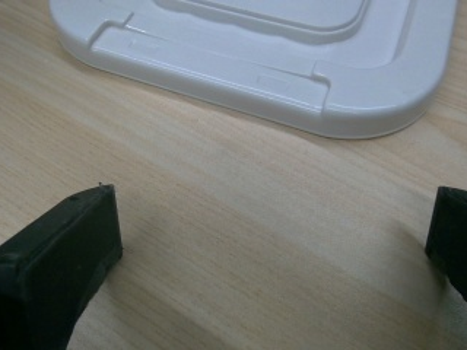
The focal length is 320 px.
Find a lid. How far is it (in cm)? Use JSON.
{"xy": [264, 44], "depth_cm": 12.9}
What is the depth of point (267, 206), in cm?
10.3
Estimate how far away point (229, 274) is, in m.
0.093
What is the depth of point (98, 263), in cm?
7.2
